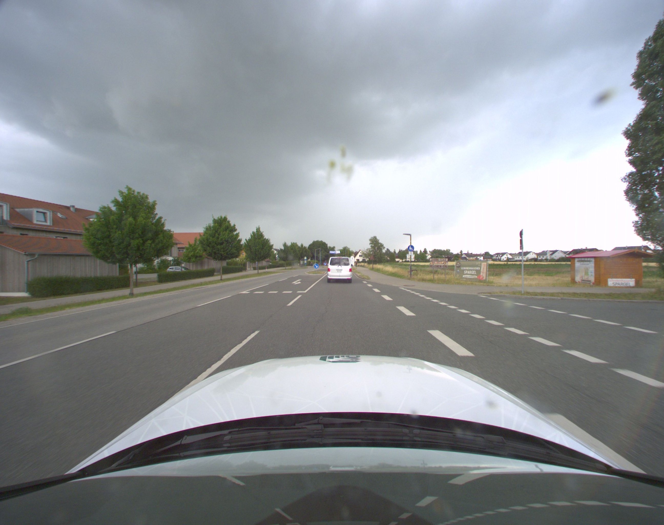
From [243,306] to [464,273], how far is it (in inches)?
781

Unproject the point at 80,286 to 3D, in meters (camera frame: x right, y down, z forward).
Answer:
(-18.70, 1.84, 18.15)

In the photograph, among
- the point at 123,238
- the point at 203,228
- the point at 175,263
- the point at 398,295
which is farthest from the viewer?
the point at 175,263

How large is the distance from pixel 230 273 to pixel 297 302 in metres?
35.5

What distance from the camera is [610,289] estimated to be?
13.6 metres

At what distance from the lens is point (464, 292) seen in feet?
43.7

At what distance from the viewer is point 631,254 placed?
1623cm

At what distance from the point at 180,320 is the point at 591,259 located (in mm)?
24075

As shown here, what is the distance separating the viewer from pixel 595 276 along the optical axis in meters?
16.8

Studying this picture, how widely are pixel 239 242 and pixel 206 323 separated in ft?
75.2

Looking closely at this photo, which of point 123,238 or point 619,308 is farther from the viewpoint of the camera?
point 123,238

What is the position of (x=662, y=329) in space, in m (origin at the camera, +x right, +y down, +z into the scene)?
(7.72, 1.59, 5.88)

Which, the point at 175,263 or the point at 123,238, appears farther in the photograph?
the point at 175,263

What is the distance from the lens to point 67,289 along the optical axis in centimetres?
1732

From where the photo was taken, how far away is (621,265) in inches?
642

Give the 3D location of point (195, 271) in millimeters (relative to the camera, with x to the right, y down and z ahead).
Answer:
(-18442, 1365, 32421)

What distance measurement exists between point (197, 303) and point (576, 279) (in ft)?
80.0

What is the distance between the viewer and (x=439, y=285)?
16664 mm

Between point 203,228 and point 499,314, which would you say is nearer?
point 499,314

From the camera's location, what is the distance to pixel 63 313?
28.8 feet

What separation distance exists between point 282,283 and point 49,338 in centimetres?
1289

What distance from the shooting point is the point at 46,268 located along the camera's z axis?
55.5 ft

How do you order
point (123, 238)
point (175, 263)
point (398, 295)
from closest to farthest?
point (398, 295) → point (123, 238) → point (175, 263)
